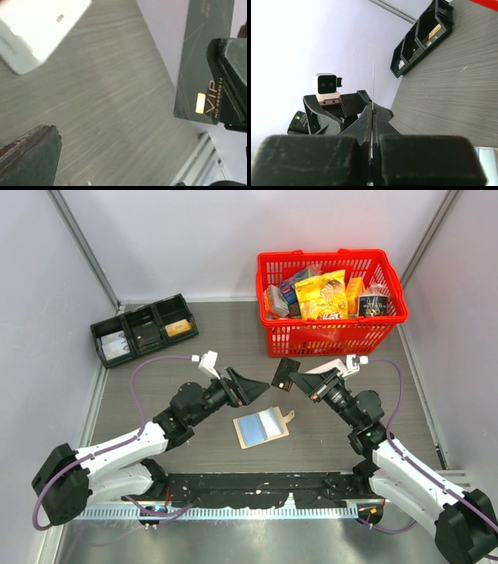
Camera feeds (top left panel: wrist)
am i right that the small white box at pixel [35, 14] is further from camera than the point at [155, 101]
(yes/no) no
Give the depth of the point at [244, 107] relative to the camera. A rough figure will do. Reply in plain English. From the viewpoint of this photo, the point at [244, 107] is 22 cm away.
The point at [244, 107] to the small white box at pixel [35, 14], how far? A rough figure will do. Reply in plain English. A straight line from the point at [244, 107] to the small white box at pixel [35, 14] would be 26 cm long.
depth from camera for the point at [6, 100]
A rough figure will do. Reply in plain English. The point at [6, 100] has a depth from the camera of 38 cm.
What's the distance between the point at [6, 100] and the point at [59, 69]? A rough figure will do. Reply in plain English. Straight-line distance, the point at [6, 100] to the point at [59, 69]: 10 cm.
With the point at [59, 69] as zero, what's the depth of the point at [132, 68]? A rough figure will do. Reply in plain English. The front-to-back separation from the point at [59, 69] back to the point at [132, 68] is 15 cm.
